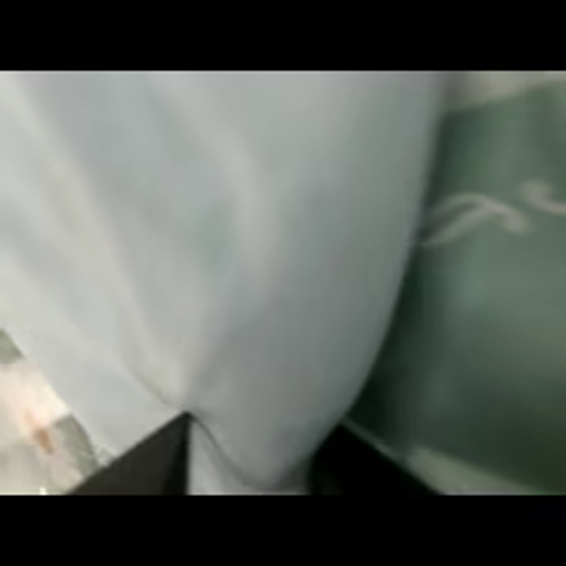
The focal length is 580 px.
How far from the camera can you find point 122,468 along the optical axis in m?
0.14
